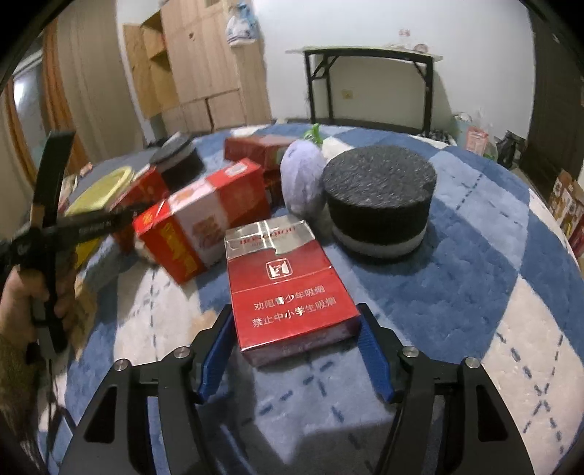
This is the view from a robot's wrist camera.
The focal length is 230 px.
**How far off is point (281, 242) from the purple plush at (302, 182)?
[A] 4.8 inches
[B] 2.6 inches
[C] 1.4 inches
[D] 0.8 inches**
[C]

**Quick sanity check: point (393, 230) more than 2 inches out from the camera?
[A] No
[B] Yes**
[B]

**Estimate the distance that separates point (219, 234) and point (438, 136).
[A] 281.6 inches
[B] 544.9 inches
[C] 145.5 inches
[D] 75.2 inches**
[D]

